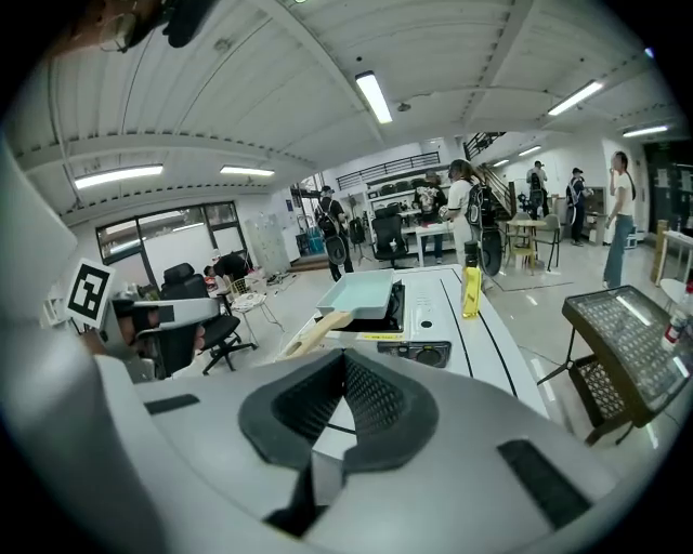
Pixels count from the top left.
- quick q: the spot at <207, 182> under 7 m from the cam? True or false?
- True
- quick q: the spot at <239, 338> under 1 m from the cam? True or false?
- False
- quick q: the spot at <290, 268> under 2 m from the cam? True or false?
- False
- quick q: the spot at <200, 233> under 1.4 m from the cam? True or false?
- False
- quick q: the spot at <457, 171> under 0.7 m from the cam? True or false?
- False
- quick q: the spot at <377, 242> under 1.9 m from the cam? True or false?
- False
